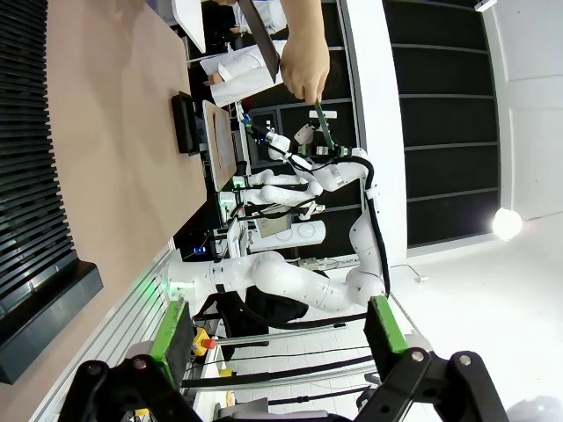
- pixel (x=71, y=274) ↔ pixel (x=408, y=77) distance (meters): 5.35
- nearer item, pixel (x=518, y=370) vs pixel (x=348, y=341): pixel (x=518, y=370)
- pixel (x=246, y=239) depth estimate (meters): 2.95
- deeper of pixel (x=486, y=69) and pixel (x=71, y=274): pixel (x=486, y=69)
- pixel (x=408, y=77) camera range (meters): 4.54
